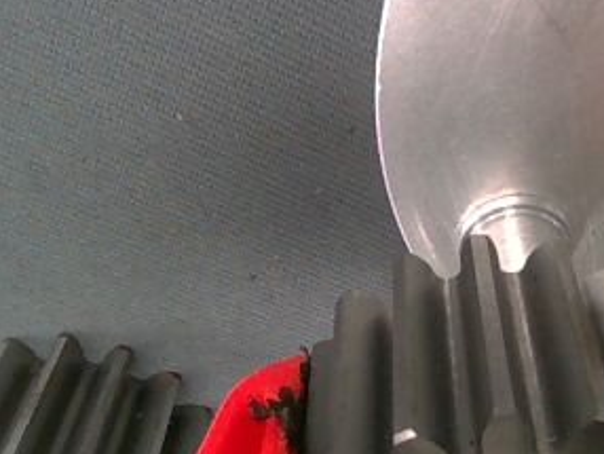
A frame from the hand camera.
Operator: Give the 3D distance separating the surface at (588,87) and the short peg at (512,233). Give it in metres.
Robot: Approximately 0.023 m
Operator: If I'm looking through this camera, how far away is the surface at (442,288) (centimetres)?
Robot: Approximately 9.0 cm
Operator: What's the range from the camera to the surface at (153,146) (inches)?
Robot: Approximately 5.0 in
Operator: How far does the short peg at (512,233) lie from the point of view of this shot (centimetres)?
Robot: Approximately 11.6 cm
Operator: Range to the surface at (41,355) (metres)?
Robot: Approximately 0.156 m
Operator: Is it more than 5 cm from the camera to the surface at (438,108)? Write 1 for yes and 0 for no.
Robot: 1
